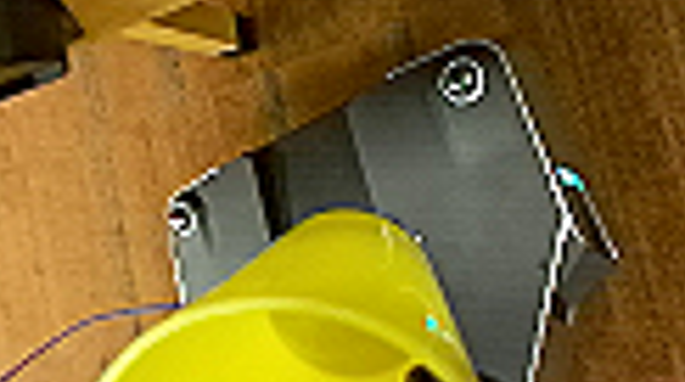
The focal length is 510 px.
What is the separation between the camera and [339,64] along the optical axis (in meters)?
1.009

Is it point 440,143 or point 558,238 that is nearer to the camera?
point 558,238

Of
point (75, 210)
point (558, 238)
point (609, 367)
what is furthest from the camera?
point (75, 210)

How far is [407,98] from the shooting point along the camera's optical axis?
0.642 metres

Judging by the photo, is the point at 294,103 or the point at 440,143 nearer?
the point at 440,143

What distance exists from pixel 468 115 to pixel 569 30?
1.072 feet

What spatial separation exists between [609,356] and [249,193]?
627 millimetres

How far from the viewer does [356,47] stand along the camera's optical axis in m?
0.985

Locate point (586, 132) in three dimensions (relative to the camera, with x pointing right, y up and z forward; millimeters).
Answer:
(391, 95, 788)

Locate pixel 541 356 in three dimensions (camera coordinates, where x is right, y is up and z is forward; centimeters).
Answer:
(22.1, -18.4, 56.2)

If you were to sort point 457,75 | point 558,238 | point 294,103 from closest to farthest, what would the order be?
point 558,238 < point 457,75 < point 294,103

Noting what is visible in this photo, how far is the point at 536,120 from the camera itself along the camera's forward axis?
1.877ft

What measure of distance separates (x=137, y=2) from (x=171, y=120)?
100.3cm

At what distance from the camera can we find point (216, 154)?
121.2 centimetres

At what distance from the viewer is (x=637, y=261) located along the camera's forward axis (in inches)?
30.40

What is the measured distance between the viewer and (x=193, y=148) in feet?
4.100

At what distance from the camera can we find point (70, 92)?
1481 mm

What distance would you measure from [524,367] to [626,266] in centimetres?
34.0

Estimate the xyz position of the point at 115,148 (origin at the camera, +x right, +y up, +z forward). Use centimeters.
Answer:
(-61.6, 11.7, 141.0)

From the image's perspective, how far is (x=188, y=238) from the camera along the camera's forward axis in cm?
87.7

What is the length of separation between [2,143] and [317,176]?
1.405 meters

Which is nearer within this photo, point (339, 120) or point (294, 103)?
point (339, 120)

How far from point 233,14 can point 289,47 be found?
0.436ft
